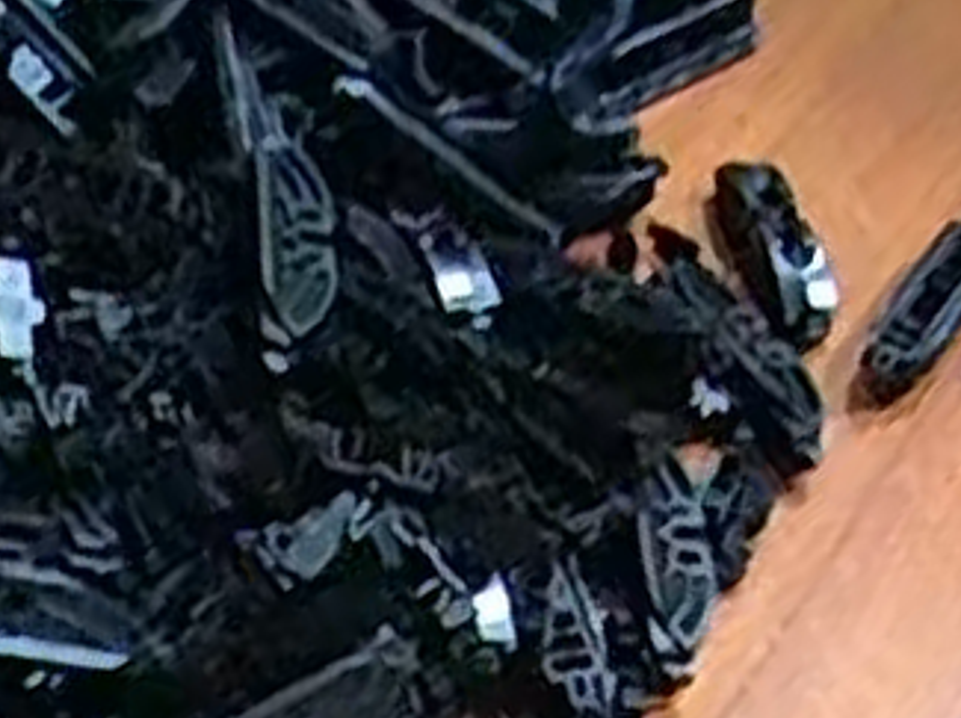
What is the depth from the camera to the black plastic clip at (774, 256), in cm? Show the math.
Edges: (722, 163), (824, 341)
Actual span across the view ≈ 5.8 cm
Span in pixels = sqrt((824 - 722)^2 + (341 - 163)^2) = 205 px
Focal length ≈ 2050 px
Depth = focal length * actual span / span in pixels = 2050 * 5.8 / 205 = 58.0 cm
